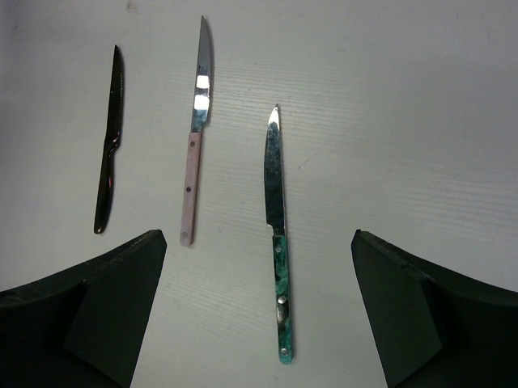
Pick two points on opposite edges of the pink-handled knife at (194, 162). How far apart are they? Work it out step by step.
Real size ~ 22.0 cm
Edge pixels: (186, 246), (209, 31)
Size in the image = sqrt((209 - 186)**2 + (246 - 31)**2) = 216 px
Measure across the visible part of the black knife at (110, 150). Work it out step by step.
Real size ~ 20.2 cm
Edge pixels: (101, 232), (121, 56)
Size in the image = sqrt((121 - 101)**2 + (232 - 56)**2) = 177 px
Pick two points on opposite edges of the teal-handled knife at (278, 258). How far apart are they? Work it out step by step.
Real size ~ 22.3 cm
Edge pixels: (270, 117), (284, 363)
Size in the image = sqrt((284 - 270)**2 + (363 - 117)**2) = 246 px
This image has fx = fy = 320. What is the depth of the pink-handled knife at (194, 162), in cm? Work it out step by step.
Distance from the camera = focal length * real size / size in the image = 320 * 22.0 / 216 = 32.6 cm
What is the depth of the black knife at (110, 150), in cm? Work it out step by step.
Distance from the camera = focal length * real size / size in the image = 320 * 20.2 / 177 = 36.5 cm
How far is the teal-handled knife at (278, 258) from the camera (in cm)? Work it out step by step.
Distance from the camera = focal length * real size / size in the image = 320 * 22.3 / 246 = 29.0 cm
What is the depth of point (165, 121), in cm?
33.8
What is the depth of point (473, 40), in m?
0.24
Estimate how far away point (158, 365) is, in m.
0.33
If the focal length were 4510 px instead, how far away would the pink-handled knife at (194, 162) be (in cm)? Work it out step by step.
Distance from the camera = focal length * real size / size in the image = 4510 * 22.0 / 216 = 459.4 cm
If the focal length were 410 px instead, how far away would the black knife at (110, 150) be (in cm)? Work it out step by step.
Distance from the camera = focal length * real size / size in the image = 410 * 20.2 / 177 = 46.8 cm
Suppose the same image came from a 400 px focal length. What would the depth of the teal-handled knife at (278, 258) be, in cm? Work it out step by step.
Distance from the camera = focal length * real size / size in the image = 400 * 22.3 / 246 = 36.3 cm
